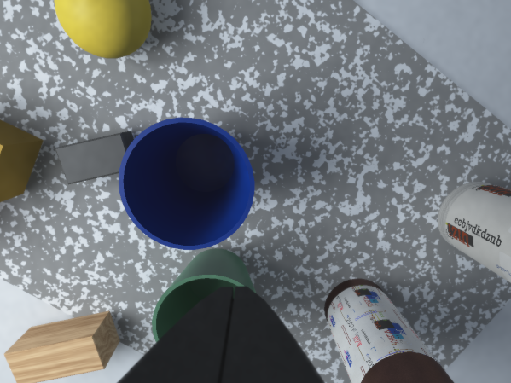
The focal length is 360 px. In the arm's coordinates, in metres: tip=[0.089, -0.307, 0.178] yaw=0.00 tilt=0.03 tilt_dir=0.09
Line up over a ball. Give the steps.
Ball: at (106, 24)
Where the gripper would land: (238, 226)
Error right in the image ≈ -0.088 m
Error up in the image ≈ 0.133 m
Image right, in the arm's axes = (cos(yaw), sin(yaw)) = (cos(0.00), sin(0.00)) = (1.000, 0.000)
Image up, in the arm's axes = (-sin(yaw), cos(yaw)) = (0.000, 1.000)
Move = error right × image right + error up × image up = -0.088 × (1.000, 0.000) + 0.133 × (0.000, 1.000) = (-0.088, 0.133) m
Target = tip + move = (0.089, -0.307) + (-0.088, 0.133) = (0.001, -0.174) m
Length of the move = √((-0.088)² + 0.133²) = 0.159 m
Lined up to begin with (within 0.02 m)? 0.159 ≥ 0.02, so no
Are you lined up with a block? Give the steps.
Block: at (94, 157)
Where the gripper would land: (238, 226)
Error right in the image ≈ -0.121 m
Error up in the image ≈ 0.038 m
Image right, in the arm's axes = (cos(yaw), sin(yaw)) = (cos(0.00), sin(0.00)) = (1.000, 0.000)
Image up, in the arm's axes = (-sin(yaw), cos(yaw)) = (0.000, 1.000)
Move = error right × image right + error up × image up = -0.121 × (1.000, 0.000) + 0.038 × (0.000, 1.000) = (-0.121, 0.038) m
Target = tip + move = (0.089, -0.307) + (-0.121, 0.038) = (-0.032, -0.269) m
Length of the move = √((-0.121)² + 0.038²) = 0.127 m
Lined up (within 0.02 m)? 0.127 ≥ 0.02, so no
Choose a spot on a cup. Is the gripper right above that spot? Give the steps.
Cup: at (186, 183)
Where the gripper would land: (238, 226)
Error right in the image ≈ -0.050 m
Error up in the image ≈ 0.009 m
Image right, in the arm's axes = (cos(yaw), sin(yaw)) = (cos(0.00), sin(0.00)) = (1.000, 0.000)
Image up, in the arm's axes = (-sin(yaw), cos(yaw)) = (0.000, 1.000)
Move = error right × image right + error up × image up = -0.050 × (1.000, 0.000) + 0.009 × (0.000, 1.000) = (-0.050, 0.009) m
Target = tip + move = (0.089, -0.307) + (-0.050, 0.009) = (0.039, -0.298) m
Length of the move = √((-0.050)² + 0.009²) = 0.051 m
Lined up (within 0.02 m)? 0.051 ≥ 0.02, so no
